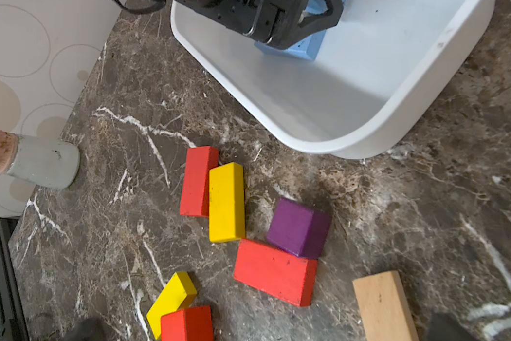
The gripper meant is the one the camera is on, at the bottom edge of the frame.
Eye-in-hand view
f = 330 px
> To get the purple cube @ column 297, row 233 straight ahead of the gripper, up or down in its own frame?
Shift down.
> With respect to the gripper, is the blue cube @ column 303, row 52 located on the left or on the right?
Easy: right.
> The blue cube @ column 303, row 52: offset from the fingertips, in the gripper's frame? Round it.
Shift 3cm to the right, 3cm up and 20cm forward.
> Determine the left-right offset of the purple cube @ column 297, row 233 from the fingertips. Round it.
2cm to the right or so.
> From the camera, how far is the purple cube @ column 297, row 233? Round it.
Roughly 21cm from the viewpoint.
